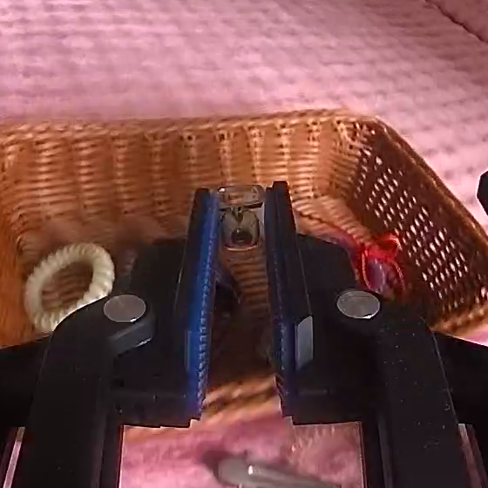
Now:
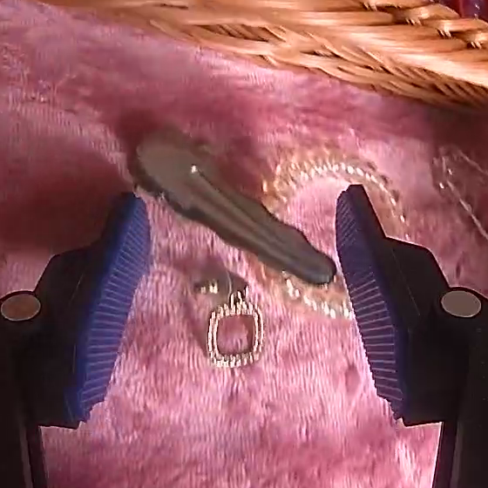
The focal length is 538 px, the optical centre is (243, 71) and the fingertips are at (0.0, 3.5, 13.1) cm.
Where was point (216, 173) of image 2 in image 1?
[262, 465]
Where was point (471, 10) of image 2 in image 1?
[381, 279]
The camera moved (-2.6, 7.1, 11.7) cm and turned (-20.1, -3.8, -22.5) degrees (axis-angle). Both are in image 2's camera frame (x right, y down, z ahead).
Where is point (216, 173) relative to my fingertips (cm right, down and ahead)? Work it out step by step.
In image 1: (262, 465)
Lens distortion: too large to triangulate
Depth ≈ 12.9 cm
Right of the camera = (x - centre x) · depth / focal length = (216 - 243) · 12.9 / 538 = -0.6 cm
Down from the camera = (y - centre y) · depth / focal length = (173 - 71) · 12.9 / 538 = 2.4 cm
From the fingertips = (right, down, depth) - fingertips = (-0.6, 2.4, 12.9) - (0.0, 3.5, 13.1) = (-0.6, -1.1, -0.2) cm
Between the fingers? maybe
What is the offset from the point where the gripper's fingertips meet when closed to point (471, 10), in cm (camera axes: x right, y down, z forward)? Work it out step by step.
In image 1: (381, 279)
Lens distortion: too large to triangulate
Depth ≈ 21.1 cm
Right of the camera ≈ 9.6 cm
Down from the camera ≈ -2.6 cm
From the fingertips = (right, down, depth) - fingertips = (9.6, -2.6, 21.1) - (0.0, 3.5, 13.1) = (9.6, -6.1, 8.0) cm
Between the fingers? no
